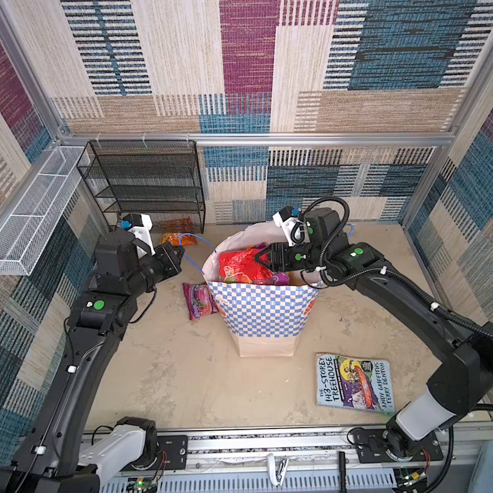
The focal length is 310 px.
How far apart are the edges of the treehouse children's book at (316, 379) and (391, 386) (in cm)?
19.7
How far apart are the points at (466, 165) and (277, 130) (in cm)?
58.1
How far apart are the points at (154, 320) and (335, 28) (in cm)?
93.6
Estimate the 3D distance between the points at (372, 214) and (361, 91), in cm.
51.8
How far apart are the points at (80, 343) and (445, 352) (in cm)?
53.4
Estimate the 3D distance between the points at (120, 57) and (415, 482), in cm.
125.6
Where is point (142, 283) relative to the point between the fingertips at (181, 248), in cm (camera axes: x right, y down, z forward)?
-4.2, 6.8, -14.5
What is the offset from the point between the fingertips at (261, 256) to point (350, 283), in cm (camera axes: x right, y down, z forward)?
15.7, 4.9, -20.1
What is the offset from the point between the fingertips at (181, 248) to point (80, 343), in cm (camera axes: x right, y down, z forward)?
-9.1, 14.2, -26.6
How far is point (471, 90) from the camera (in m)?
0.878
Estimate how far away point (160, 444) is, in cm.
75.1
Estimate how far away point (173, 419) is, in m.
0.799
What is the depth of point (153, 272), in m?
0.591
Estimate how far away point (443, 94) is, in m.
0.904
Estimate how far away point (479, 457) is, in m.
0.728
